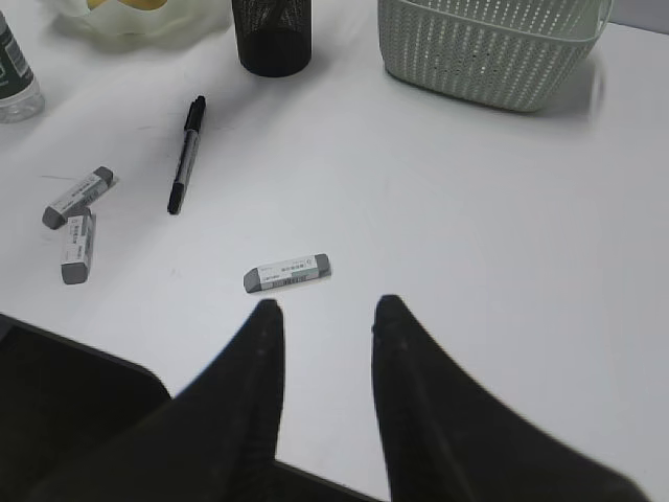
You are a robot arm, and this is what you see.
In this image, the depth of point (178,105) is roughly 0.484 m.
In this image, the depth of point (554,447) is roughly 0.066 m.
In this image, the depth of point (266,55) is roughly 0.498 m.
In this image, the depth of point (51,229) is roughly 0.399 m.
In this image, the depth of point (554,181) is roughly 0.447 m.
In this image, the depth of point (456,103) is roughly 0.503 m.
